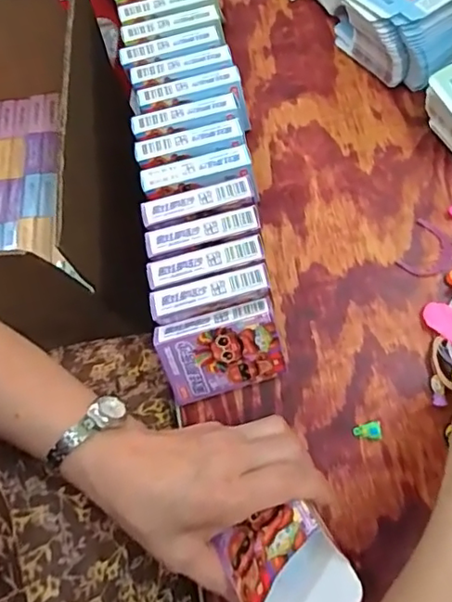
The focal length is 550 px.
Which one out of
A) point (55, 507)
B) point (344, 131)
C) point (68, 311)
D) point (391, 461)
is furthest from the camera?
point (68, 311)

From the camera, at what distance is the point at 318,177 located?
50.9cm

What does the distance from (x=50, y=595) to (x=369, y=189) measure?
0.38 metres

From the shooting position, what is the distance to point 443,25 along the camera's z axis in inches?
17.52

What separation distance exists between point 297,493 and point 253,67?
1.291 feet

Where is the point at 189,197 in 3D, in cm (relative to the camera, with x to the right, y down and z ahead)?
(-2.9, -8.8, 44.8)

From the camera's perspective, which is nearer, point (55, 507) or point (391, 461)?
point (55, 507)

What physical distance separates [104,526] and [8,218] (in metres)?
0.50

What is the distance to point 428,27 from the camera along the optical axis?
0.44 metres

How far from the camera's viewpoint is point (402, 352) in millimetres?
476

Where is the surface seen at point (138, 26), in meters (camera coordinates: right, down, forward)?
(-0.082, -0.256, 0.480)

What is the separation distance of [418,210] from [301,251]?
11.8cm

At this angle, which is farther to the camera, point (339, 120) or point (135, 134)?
point (339, 120)

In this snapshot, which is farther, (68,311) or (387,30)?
(68,311)

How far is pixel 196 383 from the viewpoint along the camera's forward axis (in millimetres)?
459

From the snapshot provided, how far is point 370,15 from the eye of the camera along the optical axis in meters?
0.45

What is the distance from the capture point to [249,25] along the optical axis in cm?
54.6

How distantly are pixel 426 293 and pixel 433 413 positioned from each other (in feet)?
0.32

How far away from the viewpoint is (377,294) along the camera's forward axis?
48.1cm

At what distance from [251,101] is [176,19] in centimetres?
10.6

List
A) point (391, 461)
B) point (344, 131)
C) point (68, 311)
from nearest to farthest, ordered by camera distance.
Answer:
point (391, 461) → point (344, 131) → point (68, 311)

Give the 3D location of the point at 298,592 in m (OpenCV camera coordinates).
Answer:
(0.046, 0.163, 0.361)

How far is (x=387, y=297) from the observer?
0.48m
